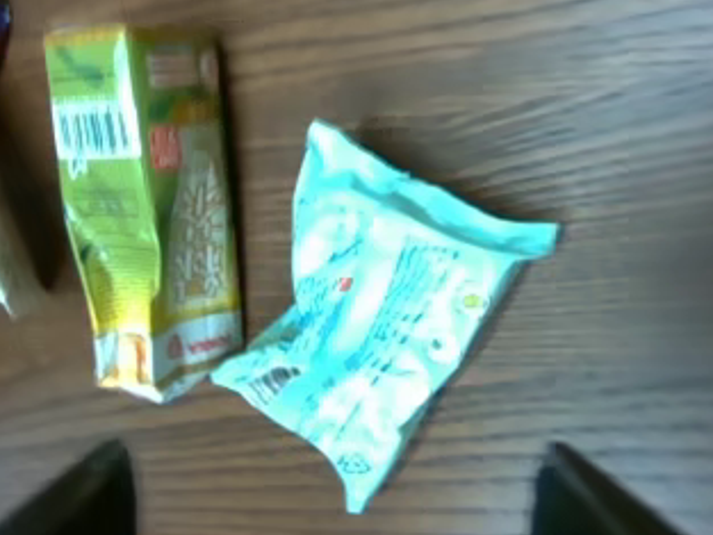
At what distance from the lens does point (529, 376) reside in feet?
0.846

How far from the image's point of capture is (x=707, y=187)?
21.9 cm

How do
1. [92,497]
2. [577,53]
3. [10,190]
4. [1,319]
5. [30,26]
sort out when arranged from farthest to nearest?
[1,319], [10,190], [30,26], [577,53], [92,497]

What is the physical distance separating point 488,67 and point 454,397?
11.7 cm

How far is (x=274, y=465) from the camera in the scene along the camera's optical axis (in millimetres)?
319

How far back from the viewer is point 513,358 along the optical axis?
259 millimetres

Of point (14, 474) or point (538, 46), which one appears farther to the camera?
point (14, 474)

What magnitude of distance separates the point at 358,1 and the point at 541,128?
3.07 inches

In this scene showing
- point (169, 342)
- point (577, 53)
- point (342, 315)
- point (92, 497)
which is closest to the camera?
point (92, 497)

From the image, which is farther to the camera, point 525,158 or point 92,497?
point 525,158

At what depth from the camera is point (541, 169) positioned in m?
0.239

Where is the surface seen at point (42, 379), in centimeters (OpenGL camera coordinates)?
(-16.1, -5.7, -37.8)

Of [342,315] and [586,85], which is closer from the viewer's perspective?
[586,85]

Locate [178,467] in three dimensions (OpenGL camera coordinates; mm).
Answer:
(-82, -92, -346)

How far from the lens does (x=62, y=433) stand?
0.379 m

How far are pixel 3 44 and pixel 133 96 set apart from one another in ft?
0.469

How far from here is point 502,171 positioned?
0.805 ft

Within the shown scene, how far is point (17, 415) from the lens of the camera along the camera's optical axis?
15.51 inches

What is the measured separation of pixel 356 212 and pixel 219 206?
0.070 metres

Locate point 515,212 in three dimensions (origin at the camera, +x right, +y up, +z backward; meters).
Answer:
(0.053, 0.018, -0.246)

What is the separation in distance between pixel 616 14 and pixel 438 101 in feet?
0.203

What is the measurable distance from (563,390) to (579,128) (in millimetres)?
87

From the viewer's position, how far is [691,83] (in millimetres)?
214
